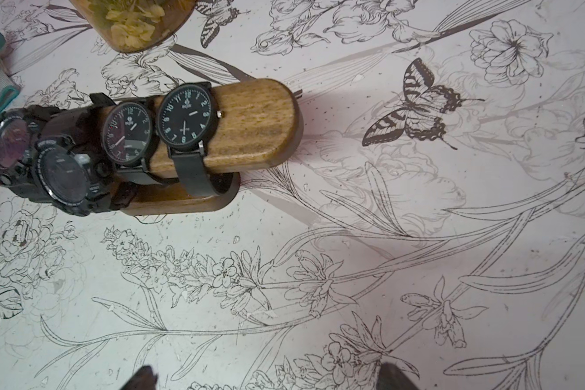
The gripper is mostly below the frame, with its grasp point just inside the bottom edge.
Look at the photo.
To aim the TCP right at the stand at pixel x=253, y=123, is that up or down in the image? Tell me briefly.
Up from the camera's view.
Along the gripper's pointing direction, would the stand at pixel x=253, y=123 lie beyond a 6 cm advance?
yes
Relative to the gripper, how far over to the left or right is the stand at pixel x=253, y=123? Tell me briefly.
Should be 0.9 cm to the left.
